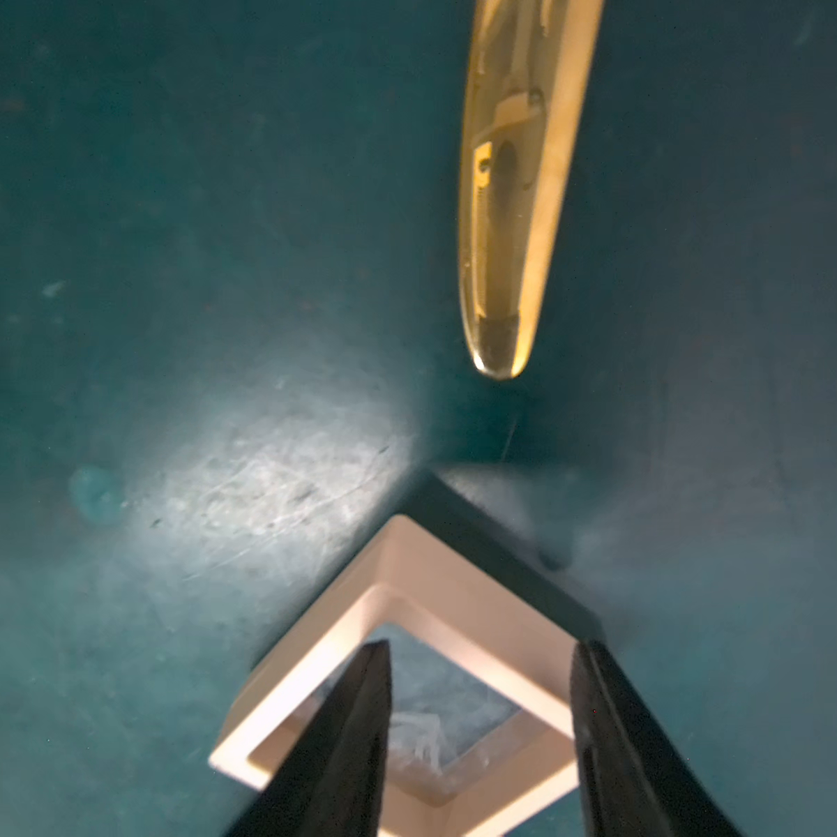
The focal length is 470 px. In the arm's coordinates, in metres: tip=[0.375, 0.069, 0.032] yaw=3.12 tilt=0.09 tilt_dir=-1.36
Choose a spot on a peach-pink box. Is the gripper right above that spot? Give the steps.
Peach-pink box: at (402, 551)
Going straight down, the gripper lands at: (490, 681)
Gap right in the image ~ -0.018 m
Gap up in the image ~ 0.023 m
Image right, in the arm's axes = (cos(yaw), sin(yaw)) = (cos(3.12), sin(3.12)) = (-1.000, 0.022)
Image up, in the arm's axes = (-sin(yaw), cos(yaw)) = (-0.022, -1.000)
Move = gap right * image right + gap up * image up = -0.018 * (-1.000, 0.022) + 0.023 * (-0.022, -1.000) = (0.017, -0.023) m
Target = tip + move = (0.375, 0.069) + (0.017, -0.023) = (0.392, 0.046) m
Distance to move = sqrt(0.017**2 + (-0.023)**2) = 0.029 m
Lined up (within 0.02 m)? 0.029 >= 0.02, so no
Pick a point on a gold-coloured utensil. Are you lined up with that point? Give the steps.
Gold-coloured utensil: at (503, 217)
Going straight down, the gripper lands at: (490, 681)
Gap right in the image ~ 0.000 m
Gap up in the image ~ 0.081 m
Image right, in the arm's axes = (cos(yaw), sin(yaw)) = (cos(3.12), sin(3.12)) = (-1.000, 0.022)
Image up, in the arm's axes = (-sin(yaw), cos(yaw)) = (-0.022, -1.000)
Move = gap right * image right + gap up * image up = 0.000 * (-1.000, 0.022) + 0.081 * (-0.022, -1.000) = (-0.002, -0.081) m
Target = tip + move = (0.375, 0.069) + (-0.002, -0.081) = (0.373, -0.012) m
Distance to move = sqrt((-0.002)**2 + (-0.081)**2) = 0.081 m
Lined up (within 0.02 m)? 0.081 >= 0.02, so no
